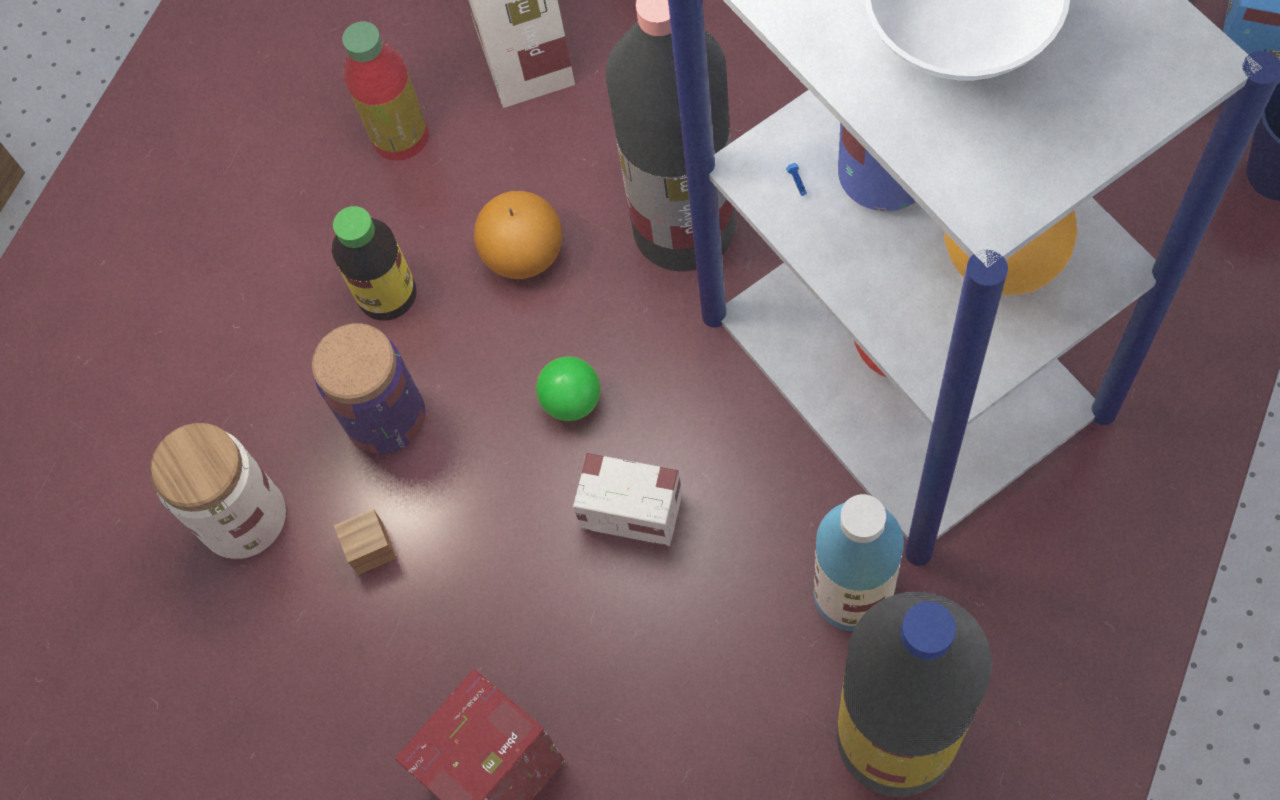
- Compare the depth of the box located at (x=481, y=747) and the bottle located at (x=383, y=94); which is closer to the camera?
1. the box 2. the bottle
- 1
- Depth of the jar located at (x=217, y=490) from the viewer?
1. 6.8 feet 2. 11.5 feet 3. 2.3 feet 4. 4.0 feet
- 4
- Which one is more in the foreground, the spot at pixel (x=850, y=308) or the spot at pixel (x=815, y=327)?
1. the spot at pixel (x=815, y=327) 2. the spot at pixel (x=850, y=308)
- 2
